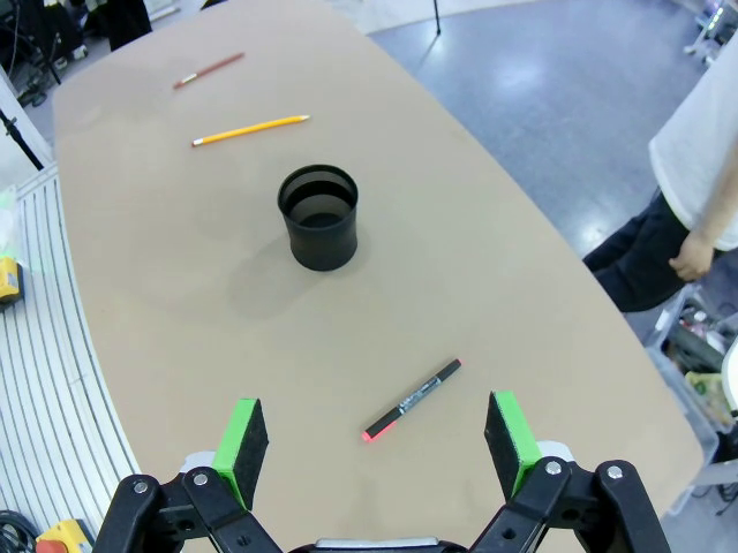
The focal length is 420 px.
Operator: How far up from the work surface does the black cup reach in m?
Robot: 0.093 meters
